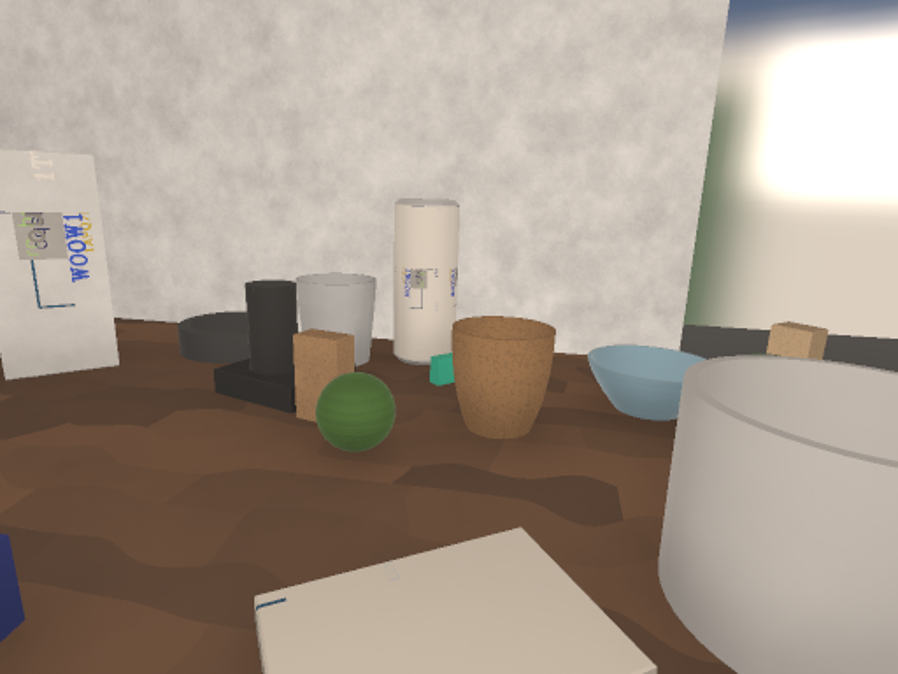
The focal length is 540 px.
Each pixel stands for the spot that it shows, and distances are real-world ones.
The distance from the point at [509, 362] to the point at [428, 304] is 15.3 centimeters.
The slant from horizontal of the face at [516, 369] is 86°.
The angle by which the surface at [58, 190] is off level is 90°.
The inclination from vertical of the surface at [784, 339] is 0°.
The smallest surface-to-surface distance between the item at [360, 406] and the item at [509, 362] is 4.0 centimeters.
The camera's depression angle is 14°.
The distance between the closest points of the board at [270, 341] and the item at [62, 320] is 11.0 centimeters.
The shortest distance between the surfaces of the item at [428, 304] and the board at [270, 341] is 6.2 centimeters.
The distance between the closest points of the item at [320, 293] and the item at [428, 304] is 1.5 centimeters.
